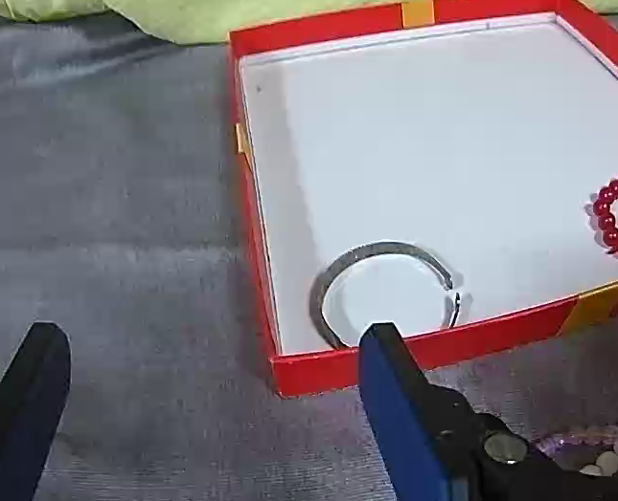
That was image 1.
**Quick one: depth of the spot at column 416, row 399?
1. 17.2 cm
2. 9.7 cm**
2.

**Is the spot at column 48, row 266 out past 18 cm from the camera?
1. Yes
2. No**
1.

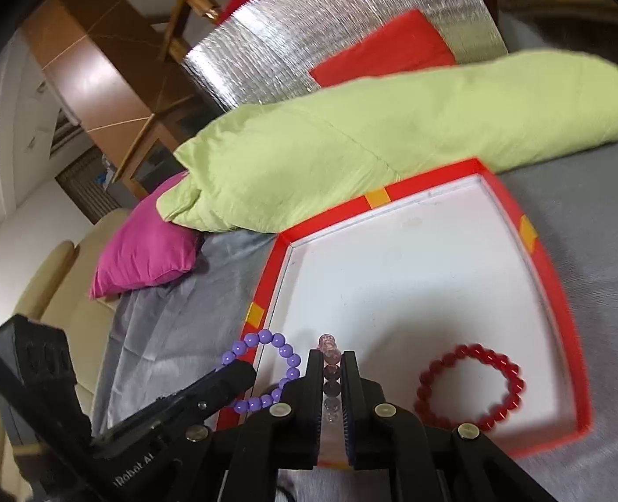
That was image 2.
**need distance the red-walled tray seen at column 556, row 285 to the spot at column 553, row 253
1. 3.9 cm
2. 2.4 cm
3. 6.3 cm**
3.

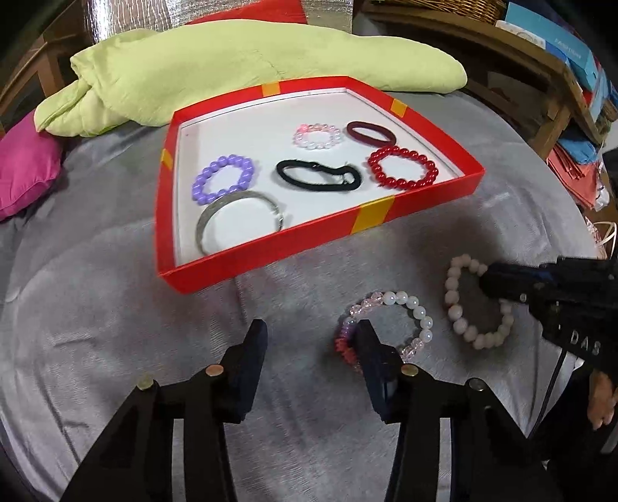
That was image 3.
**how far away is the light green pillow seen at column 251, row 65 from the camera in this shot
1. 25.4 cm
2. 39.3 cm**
1.

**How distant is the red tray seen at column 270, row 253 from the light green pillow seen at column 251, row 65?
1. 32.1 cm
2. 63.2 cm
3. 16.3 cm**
1.

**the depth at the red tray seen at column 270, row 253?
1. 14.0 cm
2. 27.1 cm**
1.

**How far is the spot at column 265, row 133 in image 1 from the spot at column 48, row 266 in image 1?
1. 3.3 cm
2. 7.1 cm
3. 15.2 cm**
3.

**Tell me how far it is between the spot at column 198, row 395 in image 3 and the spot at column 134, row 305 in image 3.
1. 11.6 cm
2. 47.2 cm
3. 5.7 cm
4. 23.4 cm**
1.

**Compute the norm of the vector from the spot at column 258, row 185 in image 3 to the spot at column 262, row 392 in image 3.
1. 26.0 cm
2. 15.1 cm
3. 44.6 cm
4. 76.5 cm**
2.

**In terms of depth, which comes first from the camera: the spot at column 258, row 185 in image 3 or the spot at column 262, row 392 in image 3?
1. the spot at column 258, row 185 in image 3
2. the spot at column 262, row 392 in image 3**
2.

